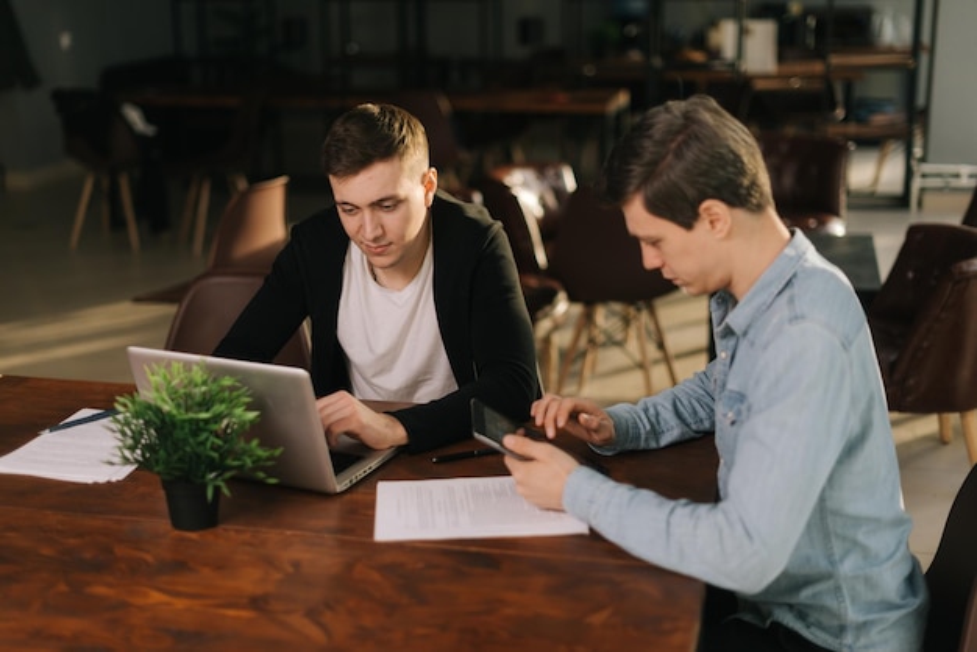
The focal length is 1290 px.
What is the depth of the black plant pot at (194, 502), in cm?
198.5
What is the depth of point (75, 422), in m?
2.541
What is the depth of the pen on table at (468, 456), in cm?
230.3
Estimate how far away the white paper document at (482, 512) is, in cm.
203.1
